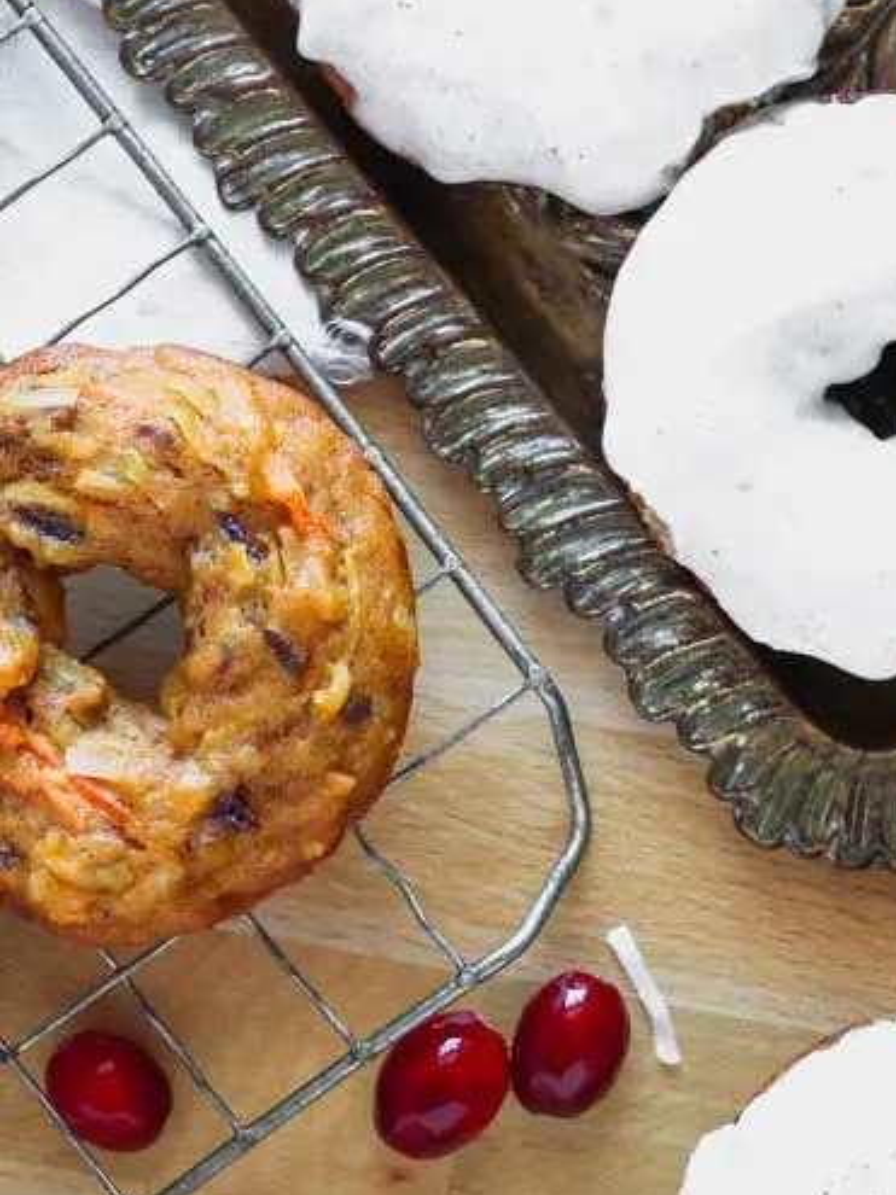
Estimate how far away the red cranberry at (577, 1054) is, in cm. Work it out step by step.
Endpoints: (569, 972), (569, 1120)
Actual span: about 2.1 cm
Apparent span = 1120 - 972 = 148 px
Focal length: about 6400 px
Distance from the camera = focal length * actual span / apparent span = 6400 * 2.1 / 148 = 90.8 cm
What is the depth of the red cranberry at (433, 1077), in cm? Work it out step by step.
Endpoints: (440, 1014), (440, 1158)
Actual span: about 2.0 cm
Apparent span = 1158 - 1014 = 144 px
Distance from the camera = focal length * actual span / apparent span = 6400 * 2.0 / 144 = 88.9 cm
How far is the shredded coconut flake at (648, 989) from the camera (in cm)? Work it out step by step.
Endpoints: (617, 926), (677, 1068)
Actual span: about 2.2 cm
Apparent span = sqrt((677 - 617)^2 + (1068 - 926)^2) = 154 px
Distance from the camera = focal length * actual span / apparent span = 6400 * 2.2 / 154 = 91.4 cm
